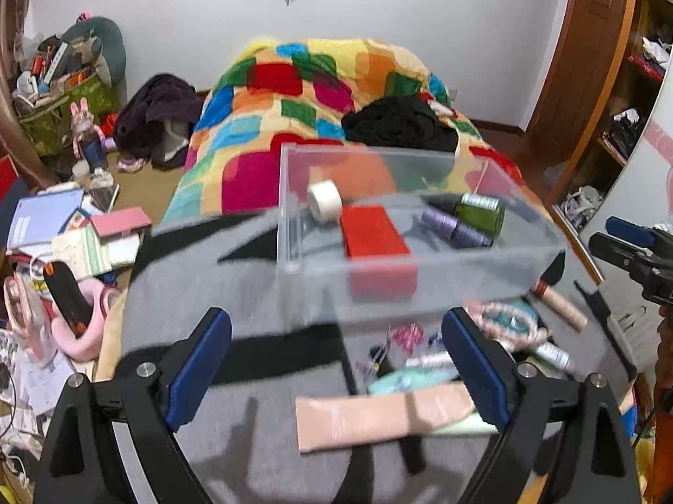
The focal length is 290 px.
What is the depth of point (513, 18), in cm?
130.7
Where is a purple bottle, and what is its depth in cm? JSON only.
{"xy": [458, 231], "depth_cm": 28.1}
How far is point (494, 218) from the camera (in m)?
0.269
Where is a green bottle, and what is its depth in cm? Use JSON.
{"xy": [478, 210], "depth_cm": 28.1}
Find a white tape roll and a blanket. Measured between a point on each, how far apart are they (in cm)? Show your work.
White tape roll: pixel (324, 198), depth ~ 28.1 cm
Blanket: pixel (245, 286), depth ~ 22.6 cm
Difference in the image plane ~ 10.2 cm
Depth difference = 28.1 - 22.6 = 5.5 cm
Distance = sqrt(difference in the image plane**2 + depth difference**2) = sqrt(10.2**2 + 5.5**2) = 11.6 cm
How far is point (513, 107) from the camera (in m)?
1.956
